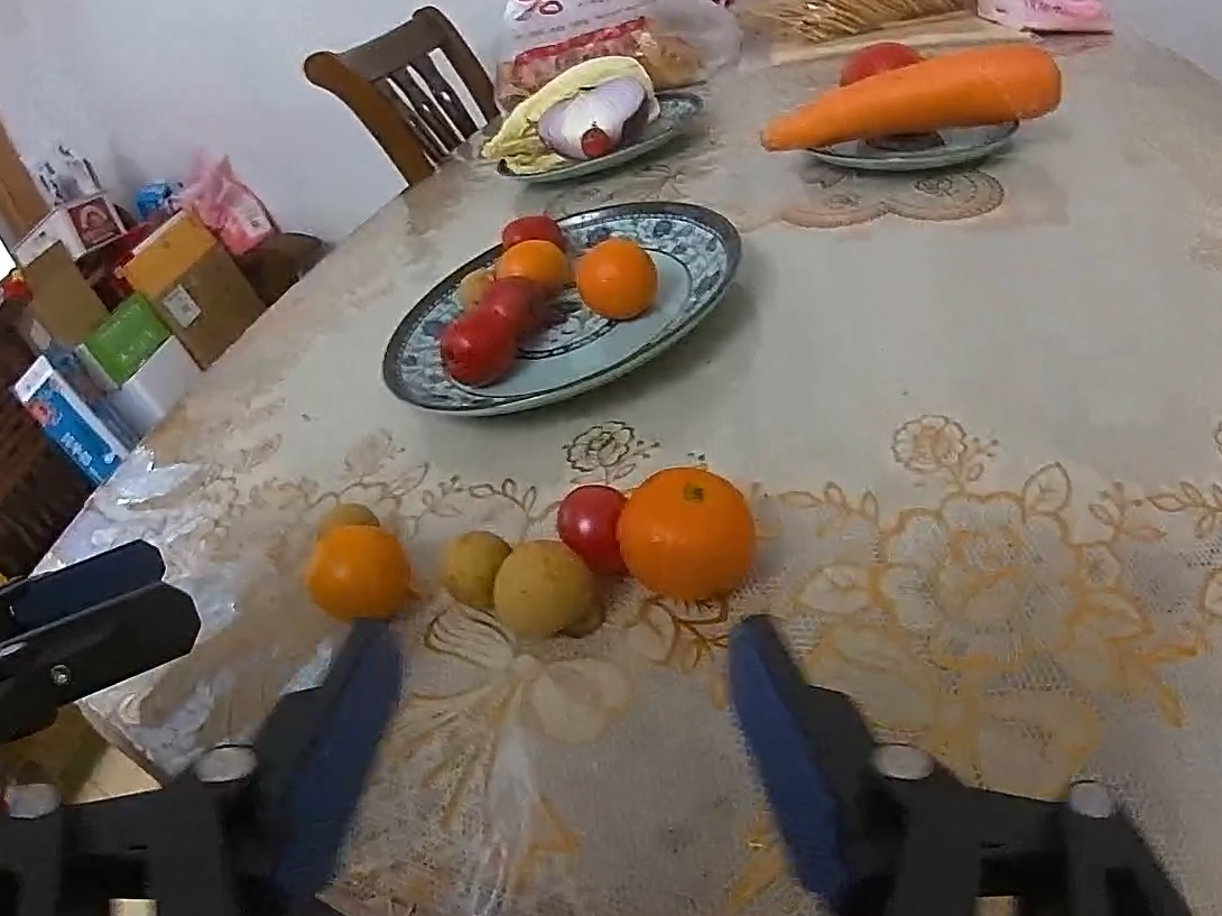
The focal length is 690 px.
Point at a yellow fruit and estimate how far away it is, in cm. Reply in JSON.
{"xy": [544, 590], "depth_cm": 18.0}
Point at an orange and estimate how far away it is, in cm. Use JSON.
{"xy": [687, 519], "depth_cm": 16.7}
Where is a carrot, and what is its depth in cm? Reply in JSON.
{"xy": [987, 84], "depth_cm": 28.1}
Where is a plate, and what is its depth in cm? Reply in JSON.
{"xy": [581, 352], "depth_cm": 29.1}
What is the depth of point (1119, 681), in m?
0.115
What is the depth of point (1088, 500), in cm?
15.2
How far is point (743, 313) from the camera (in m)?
0.279
